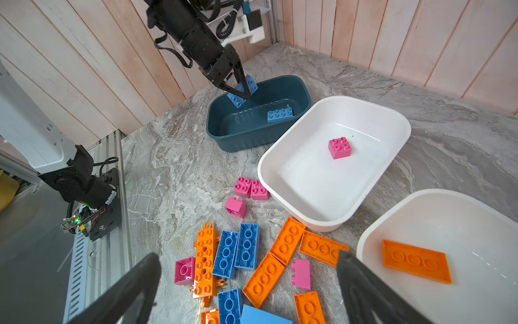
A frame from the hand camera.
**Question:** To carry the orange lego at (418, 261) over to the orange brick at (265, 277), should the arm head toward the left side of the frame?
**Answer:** Yes

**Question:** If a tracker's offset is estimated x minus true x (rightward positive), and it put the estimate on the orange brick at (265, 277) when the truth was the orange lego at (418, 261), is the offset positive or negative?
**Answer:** Negative

